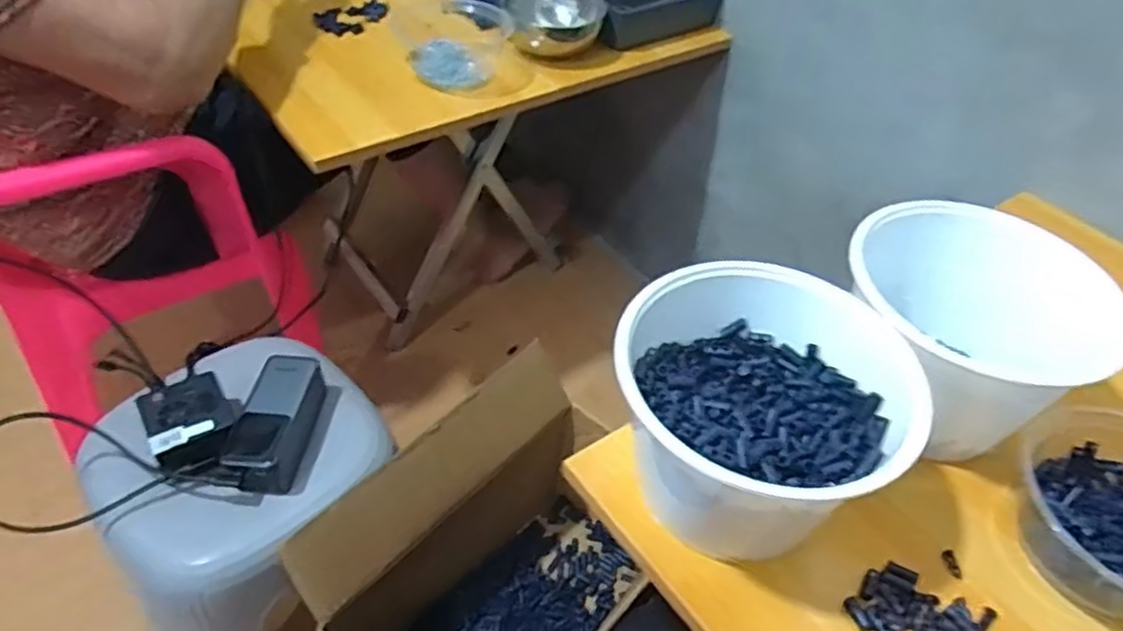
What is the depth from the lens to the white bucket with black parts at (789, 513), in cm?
44.4
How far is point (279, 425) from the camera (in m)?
0.671
